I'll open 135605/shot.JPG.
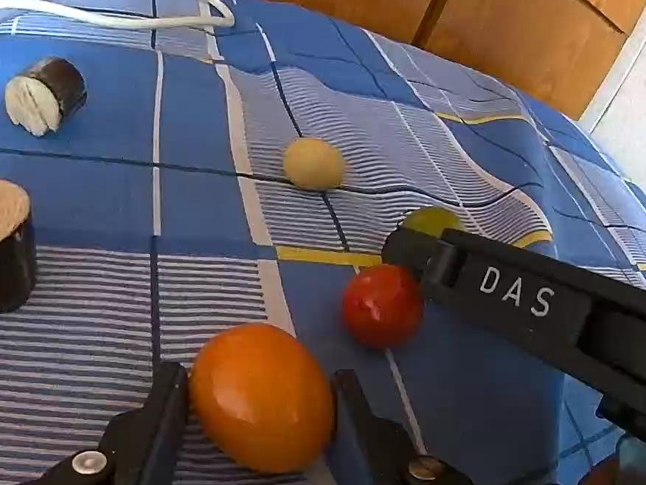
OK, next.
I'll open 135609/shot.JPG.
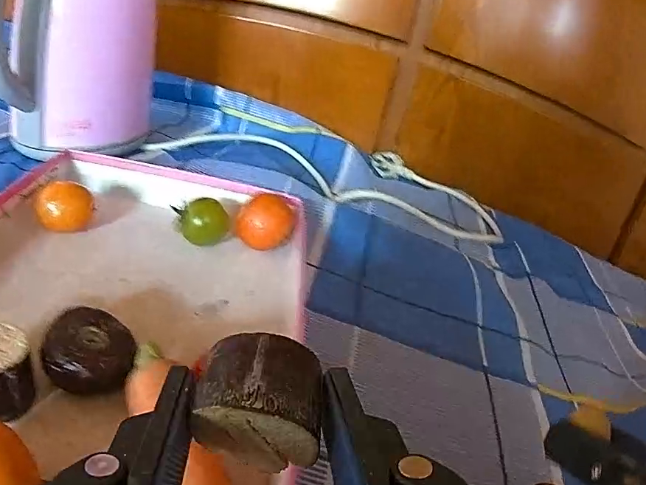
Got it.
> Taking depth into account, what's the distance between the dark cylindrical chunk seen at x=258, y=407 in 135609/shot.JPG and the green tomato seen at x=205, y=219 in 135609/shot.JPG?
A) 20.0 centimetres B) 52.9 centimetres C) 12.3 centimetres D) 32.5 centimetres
A)
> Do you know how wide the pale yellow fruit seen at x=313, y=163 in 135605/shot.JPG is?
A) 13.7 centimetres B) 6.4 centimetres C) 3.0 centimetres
C)
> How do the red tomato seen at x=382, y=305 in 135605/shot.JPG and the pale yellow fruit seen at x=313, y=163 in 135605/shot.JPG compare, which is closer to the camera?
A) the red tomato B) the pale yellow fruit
A)
